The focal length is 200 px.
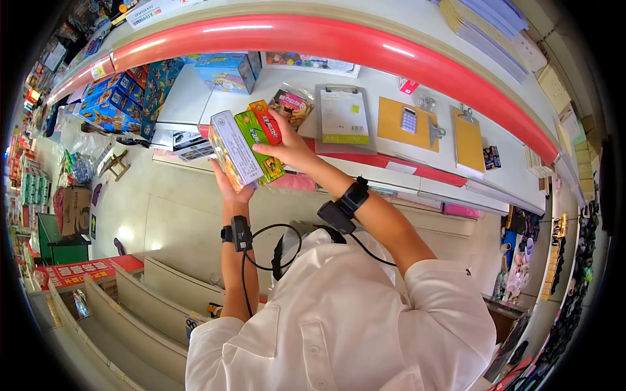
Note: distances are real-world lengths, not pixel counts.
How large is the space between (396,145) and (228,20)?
505mm

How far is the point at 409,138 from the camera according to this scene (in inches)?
21.03

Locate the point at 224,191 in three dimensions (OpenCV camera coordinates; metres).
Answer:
(-0.188, 0.014, 0.410)

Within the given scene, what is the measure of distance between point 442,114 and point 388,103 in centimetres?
21.4

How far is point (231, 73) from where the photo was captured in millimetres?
428

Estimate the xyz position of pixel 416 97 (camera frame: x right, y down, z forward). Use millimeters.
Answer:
(344, -288, 544)

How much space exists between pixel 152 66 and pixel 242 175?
524 millimetres

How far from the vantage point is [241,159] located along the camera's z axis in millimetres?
333

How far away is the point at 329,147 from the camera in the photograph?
50.3 cm

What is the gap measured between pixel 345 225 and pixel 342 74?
0.458 meters

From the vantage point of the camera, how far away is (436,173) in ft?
1.784

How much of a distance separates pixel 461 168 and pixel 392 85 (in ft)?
1.190

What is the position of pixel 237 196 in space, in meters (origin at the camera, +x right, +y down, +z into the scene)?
(-0.160, 0.024, 0.421)

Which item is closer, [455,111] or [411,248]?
[411,248]

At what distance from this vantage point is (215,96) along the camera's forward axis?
1.734 ft

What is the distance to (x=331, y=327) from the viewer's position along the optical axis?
0.186 m

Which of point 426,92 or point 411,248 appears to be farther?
point 426,92

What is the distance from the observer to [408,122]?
53.3 cm

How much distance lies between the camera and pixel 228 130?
1.077ft

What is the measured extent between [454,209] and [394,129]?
3.819ft
